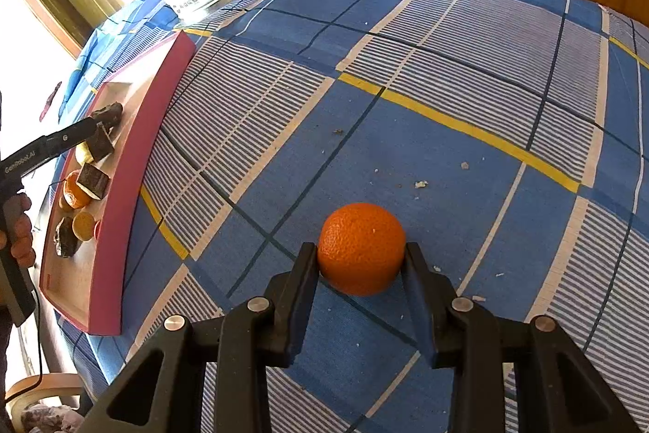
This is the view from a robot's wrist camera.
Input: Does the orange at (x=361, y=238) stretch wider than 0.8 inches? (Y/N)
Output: Y
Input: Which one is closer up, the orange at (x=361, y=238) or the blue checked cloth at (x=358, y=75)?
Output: the orange
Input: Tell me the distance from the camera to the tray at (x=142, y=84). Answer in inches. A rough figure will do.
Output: ~10 inches
